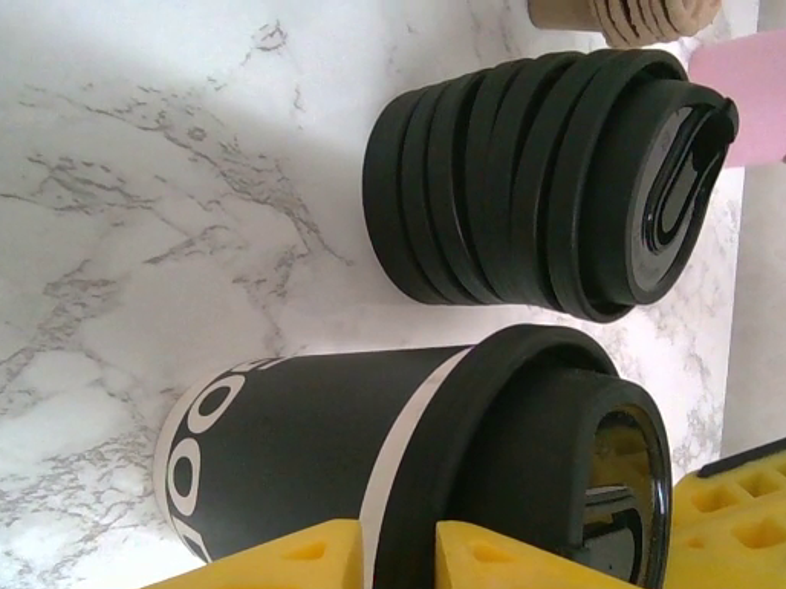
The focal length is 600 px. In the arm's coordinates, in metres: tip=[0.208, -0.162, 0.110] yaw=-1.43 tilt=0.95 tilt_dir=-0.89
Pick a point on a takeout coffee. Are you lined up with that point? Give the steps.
Takeout coffee: pixel (292, 442)
Where the gripper would land, going straight down: (393, 548)
Gap right in the image ≈ 0.012 m (measured in the arm's xy plane; from this camera angle, the point appears left of the landing spot)
Gap up in the image ≈ 0.009 m
Image right, in the arm's axes = (cos(yaw), sin(yaw)) = (cos(-1.43), sin(-1.43)) = (0.140, -0.990)
Image up, in the arm's axes = (-sin(yaw), cos(yaw)) = (0.990, 0.140)
Move = gap right × image right + gap up × image up = 0.012 × (0.140, -0.990) + 0.009 × (0.990, 0.140) = (0.011, -0.011) m
Goal = tip + move = (0.208, -0.162) + (0.011, -0.011) = (0.219, -0.173) m
Distance to move = √(0.011² + (-0.011)²) = 0.016 m
Lined up (within 0.02 m)? 0.016 < 0.02, so yes
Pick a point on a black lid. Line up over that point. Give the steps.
Black lid: pixel (520, 459)
Where the gripper would land, going straight down: (393, 548)
Gap right in the image ≈ 0.020 m
Gap up in the image ≈ 0.013 m
Image right, in the arm's axes = (cos(yaw), sin(yaw)) = (cos(-1.43), sin(-1.43)) = (0.140, -0.990)
Image up, in the arm's axes = (-sin(yaw), cos(yaw)) = (0.990, 0.140)
Move = gap right × image right + gap up × image up = 0.020 × (0.140, -0.990) + 0.013 × (0.990, 0.140) = (0.016, -0.018) m
Goal = tip + move = (0.208, -0.162) + (0.016, -0.018) = (0.224, -0.180) m
Distance to move = √(0.016² + (-0.018)²) = 0.024 m
Lined up before moving (within 0.02 m)? 0.024 ≥ 0.02, so no
